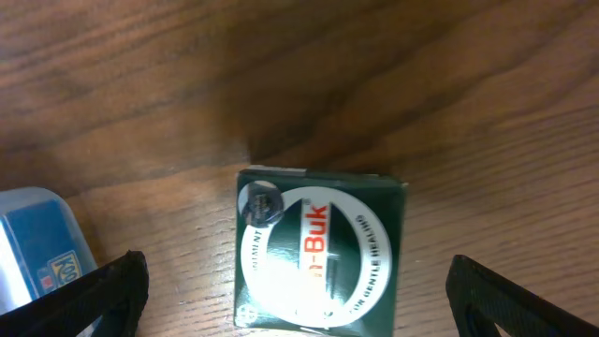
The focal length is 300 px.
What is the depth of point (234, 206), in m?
0.141
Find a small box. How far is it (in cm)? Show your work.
Pixel: (319, 219)
Edges: (236, 246), (397, 258)
Apparent size = √((397 - 236)² + (258 - 246)²) = 161 px
True size ≈ 5.9 cm
Distance from the camera = focal length × true size / apparent size = 300 × 5.9 / 161 = 11.0 cm
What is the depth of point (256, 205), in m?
0.111
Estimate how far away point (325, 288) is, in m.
0.112
